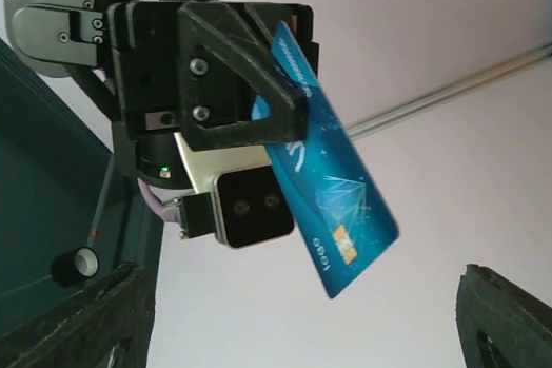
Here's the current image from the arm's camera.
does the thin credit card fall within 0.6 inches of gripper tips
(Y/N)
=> N
